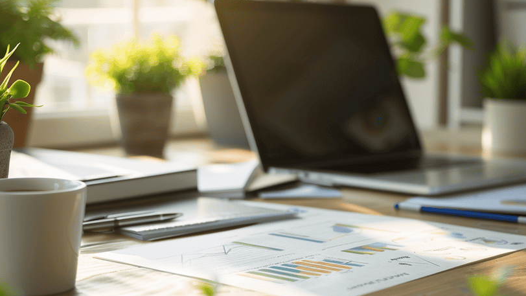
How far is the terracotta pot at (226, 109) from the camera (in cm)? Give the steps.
Edges: (208, 72), (231, 145)
Real size ≈ 16.0 cm
Apparent size = sqrt((231 - 208)^2 + (145 - 72)^2) = 77 px
Focal length ≈ 730 px
Depth = focal length * real size / apparent size = 730 * 16.0 / 77 = 151.7 cm
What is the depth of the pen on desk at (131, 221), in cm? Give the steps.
Edges: (82, 227), (181, 215)
Real size ≈ 10.3 cm
Apparent size = sqrt((181 - 82)^2 + (227 - 215)^2) = 100 px
Depth = focal length * real size / apparent size = 730 * 10.3 / 100 = 75.2 cm
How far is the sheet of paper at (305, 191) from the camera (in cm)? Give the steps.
Edges: (258, 193), (340, 192)
Real size ≈ 11.0 cm
Apparent size = sqrt((340 - 258)^2 + (193 - 192)^2) = 82 px
Depth = focal length * real size / apparent size = 730 * 11.0 / 82 = 97.9 cm
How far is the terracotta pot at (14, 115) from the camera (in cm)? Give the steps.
Edges: (36, 63), (16, 147)
Real size ≈ 14.5 cm
Apparent size = sqrt((36 - 16)^2 + (147 - 63)^2) = 86 px
Depth = focal length * real size / apparent size = 730 * 14.5 / 86 = 123.1 cm
